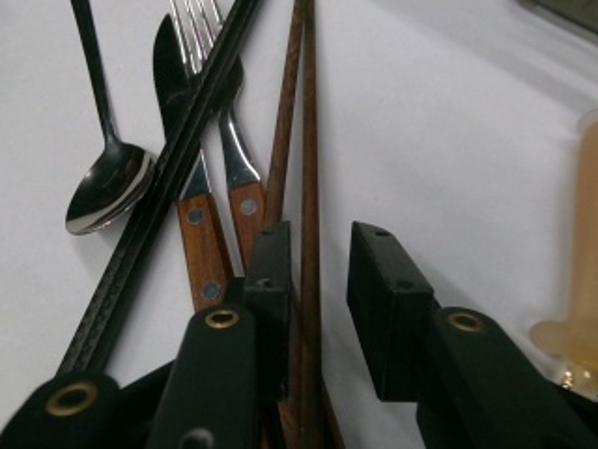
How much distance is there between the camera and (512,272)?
12.8 centimetres

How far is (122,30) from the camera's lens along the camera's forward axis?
0.634 feet

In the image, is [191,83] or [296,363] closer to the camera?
[296,363]

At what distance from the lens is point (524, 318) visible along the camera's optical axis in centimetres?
12.2

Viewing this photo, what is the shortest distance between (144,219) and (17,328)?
59 mm

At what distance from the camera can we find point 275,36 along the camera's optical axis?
0.589 feet

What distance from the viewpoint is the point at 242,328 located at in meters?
0.065

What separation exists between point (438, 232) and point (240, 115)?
8.9cm

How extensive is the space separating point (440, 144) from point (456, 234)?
3.5 centimetres

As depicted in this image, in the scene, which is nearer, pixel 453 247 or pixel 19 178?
pixel 453 247

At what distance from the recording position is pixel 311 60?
171 mm

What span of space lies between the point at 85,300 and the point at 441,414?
125mm

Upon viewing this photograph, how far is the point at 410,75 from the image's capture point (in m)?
0.162

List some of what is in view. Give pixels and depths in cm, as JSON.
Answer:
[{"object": "brown chopsticks", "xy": [307, 150], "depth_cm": 15.2}]

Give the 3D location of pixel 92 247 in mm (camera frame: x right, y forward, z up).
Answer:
(-77, 148, -9)

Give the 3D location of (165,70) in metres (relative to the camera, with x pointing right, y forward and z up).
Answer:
(-0.059, 0.177, 0.068)

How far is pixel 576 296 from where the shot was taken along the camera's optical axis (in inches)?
4.72

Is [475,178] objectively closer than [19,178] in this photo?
Yes
